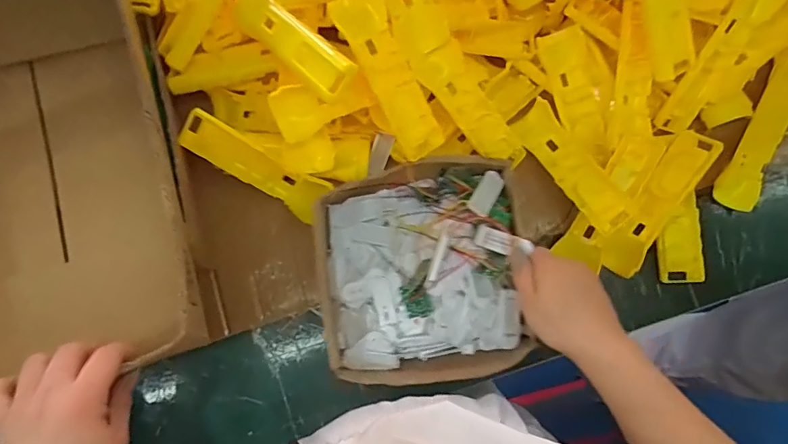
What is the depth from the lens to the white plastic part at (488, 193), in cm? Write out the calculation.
Edges: (498, 173), (474, 213)
Actual size across the line of sight ~ 4.6 cm
Apparent size = sqrt((498 - 474)**2 + (213 - 173)**2) = 47 px
Focal length ~ 490 px
Depth = focal length * actual size / apparent size = 490 * 4.6 / 47 = 48.0 cm
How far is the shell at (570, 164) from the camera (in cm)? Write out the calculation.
Edges: (526, 113), (618, 224)
Actual size across the line of sight ~ 15.2 cm
Apparent size = sqrt((618 - 526)**2 + (224 - 113)**2) = 144 px
Depth = focal length * actual size / apparent size = 490 * 15.2 / 144 = 51.7 cm
